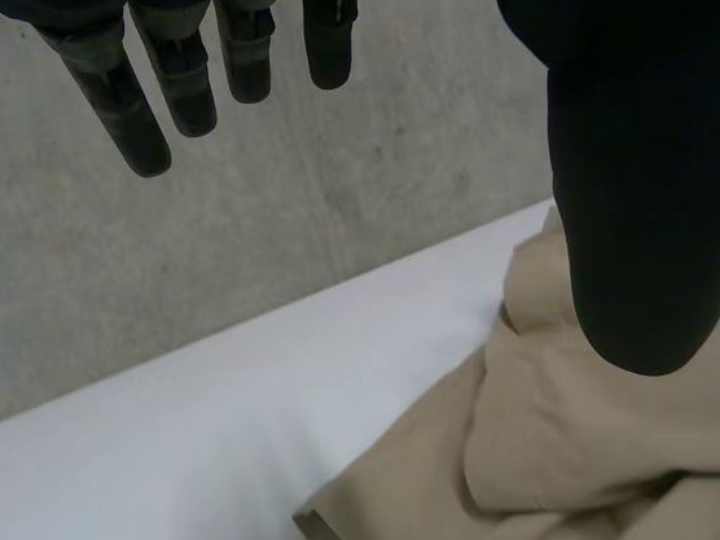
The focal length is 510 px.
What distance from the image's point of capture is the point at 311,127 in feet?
2.10

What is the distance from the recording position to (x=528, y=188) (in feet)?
2.58

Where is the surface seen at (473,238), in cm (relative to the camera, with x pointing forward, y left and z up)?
(72.9, -16.1, 4.4)

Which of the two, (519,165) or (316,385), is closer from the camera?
(316,385)

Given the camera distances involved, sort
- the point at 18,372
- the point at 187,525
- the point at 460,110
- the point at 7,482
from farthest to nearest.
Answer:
the point at 460,110 → the point at 18,372 → the point at 7,482 → the point at 187,525

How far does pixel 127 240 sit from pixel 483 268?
434 mm

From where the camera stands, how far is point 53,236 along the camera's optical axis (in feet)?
1.81

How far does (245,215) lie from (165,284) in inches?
5.04

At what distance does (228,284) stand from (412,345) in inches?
9.77

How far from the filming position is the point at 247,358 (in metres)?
0.58

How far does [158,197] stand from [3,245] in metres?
0.17

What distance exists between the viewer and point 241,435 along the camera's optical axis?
47.5 centimetres

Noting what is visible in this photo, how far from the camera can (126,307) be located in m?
0.60

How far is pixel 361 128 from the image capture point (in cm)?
66.5

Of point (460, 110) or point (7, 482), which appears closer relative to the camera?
point (7, 482)

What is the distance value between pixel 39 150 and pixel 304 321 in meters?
0.34

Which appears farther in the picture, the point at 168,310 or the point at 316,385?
the point at 168,310

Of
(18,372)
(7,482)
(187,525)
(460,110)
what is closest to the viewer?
(187,525)

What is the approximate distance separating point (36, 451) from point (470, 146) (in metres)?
0.65

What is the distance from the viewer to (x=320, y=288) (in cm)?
68.6

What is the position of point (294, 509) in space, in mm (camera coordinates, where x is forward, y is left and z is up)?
(397, 52, -192)

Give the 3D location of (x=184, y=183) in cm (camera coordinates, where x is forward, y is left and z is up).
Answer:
(59.5, 20.6, 10.2)

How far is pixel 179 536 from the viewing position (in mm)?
389
